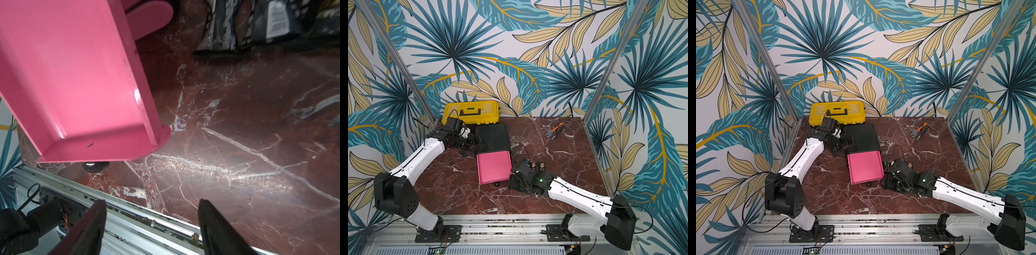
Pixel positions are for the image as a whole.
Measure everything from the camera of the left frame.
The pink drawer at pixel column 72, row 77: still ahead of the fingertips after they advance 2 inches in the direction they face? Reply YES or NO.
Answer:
YES
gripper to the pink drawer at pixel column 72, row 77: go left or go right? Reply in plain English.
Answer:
Measured against the claw, the pink drawer at pixel column 72, row 77 lies left.
